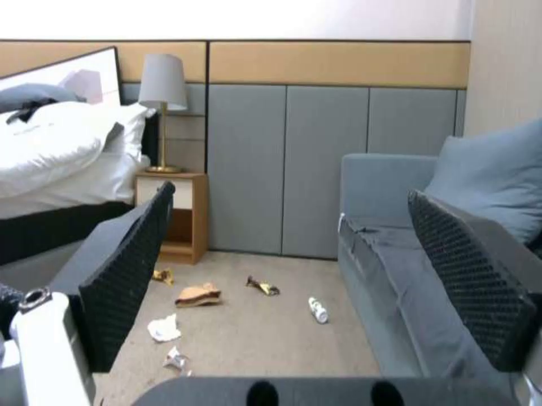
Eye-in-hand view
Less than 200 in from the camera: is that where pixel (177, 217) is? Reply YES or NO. YES
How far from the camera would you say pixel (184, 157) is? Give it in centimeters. ~197.0 cm
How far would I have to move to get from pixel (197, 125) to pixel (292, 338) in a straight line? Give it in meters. ~1.347 m
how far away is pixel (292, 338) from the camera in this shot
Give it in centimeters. ~103.8 cm
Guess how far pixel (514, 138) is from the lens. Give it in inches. ~38.8 in
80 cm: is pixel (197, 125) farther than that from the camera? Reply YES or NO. YES
